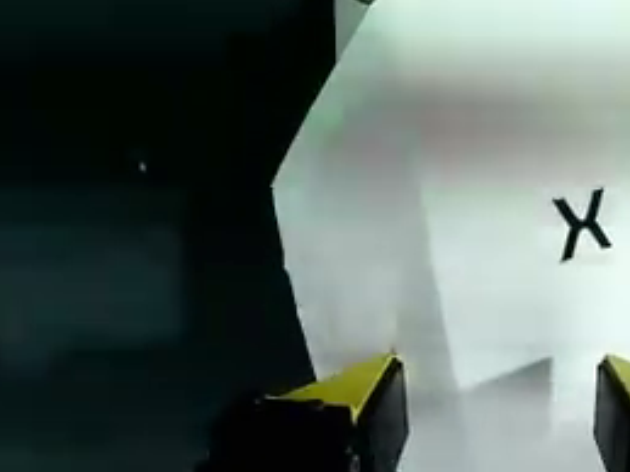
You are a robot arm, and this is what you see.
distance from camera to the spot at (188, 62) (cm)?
About 13.8 centimeters.
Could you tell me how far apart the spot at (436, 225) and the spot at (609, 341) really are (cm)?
About 5.5 centimeters.
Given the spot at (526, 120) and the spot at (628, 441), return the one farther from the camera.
The spot at (526, 120).
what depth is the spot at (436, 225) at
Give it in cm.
About 10.3 centimeters.
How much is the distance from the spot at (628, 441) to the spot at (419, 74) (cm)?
About 8.2 centimeters.
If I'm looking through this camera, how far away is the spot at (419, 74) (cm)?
About 9.9 centimeters.
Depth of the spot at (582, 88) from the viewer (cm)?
About 9.8 centimeters.
